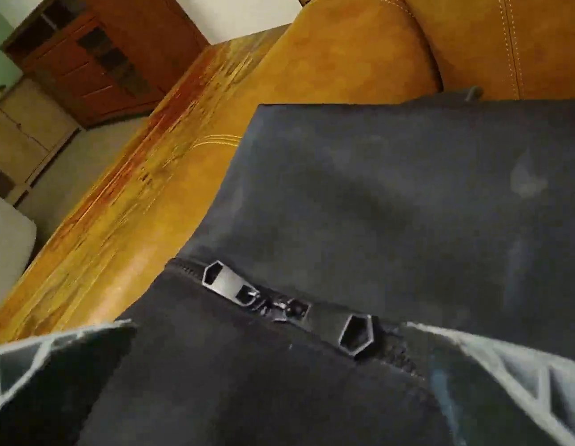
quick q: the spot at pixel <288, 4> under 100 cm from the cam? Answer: nope
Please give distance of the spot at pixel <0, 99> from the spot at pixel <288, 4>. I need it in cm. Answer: 262.8 cm
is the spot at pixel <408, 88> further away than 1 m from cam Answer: nope
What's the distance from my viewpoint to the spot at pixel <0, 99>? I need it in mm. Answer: 3184 mm
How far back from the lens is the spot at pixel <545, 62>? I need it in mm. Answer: 437 mm
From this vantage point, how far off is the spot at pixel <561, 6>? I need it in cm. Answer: 39.5 cm
